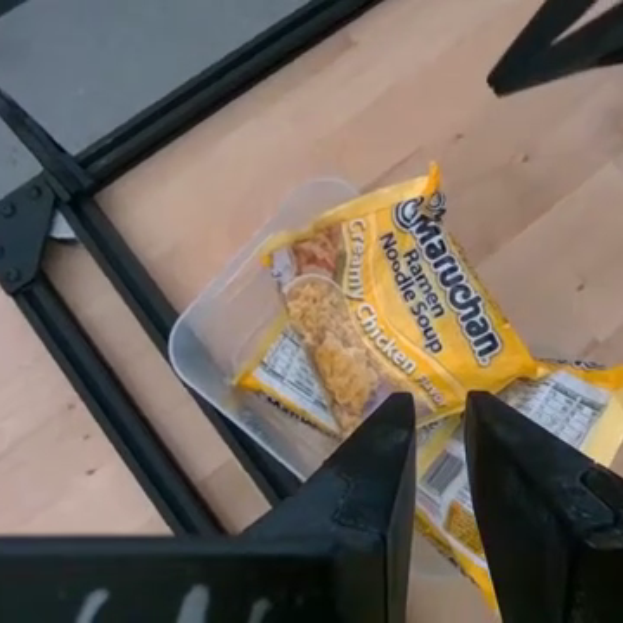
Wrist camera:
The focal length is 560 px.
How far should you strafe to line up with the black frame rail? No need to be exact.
About 0.27 metres left, I think.
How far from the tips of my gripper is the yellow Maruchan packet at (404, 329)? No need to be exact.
Around 0.19 metres to the yellow Maruchan packet at (404, 329).
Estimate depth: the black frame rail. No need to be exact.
0.36 metres, roughly.
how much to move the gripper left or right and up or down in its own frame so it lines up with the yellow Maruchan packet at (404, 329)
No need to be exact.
The sideways and vertical offset from the gripper's axis to the yellow Maruchan packet at (404, 329) is 0.01 metres left and 0.05 metres down.
